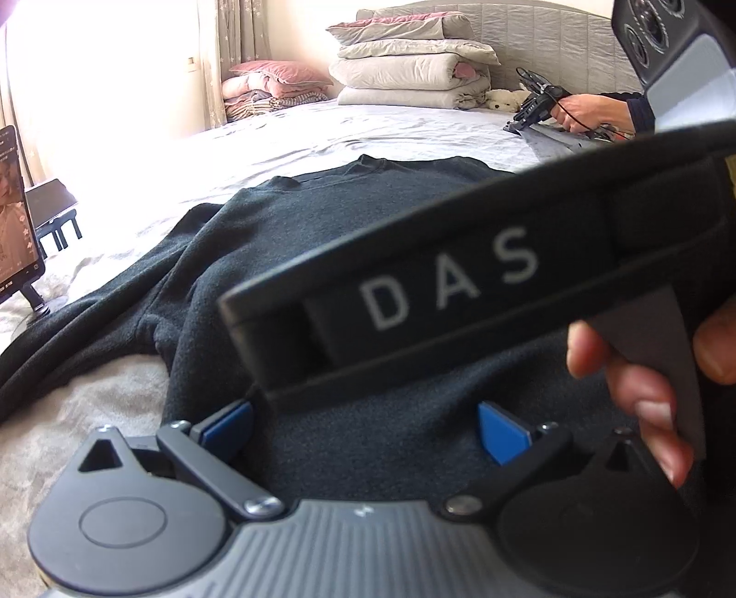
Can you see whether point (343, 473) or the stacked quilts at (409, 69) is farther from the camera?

stacked quilts at (409, 69)

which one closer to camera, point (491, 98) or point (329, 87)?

point (491, 98)

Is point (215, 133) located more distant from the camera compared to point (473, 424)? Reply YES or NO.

YES

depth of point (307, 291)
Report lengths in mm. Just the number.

43

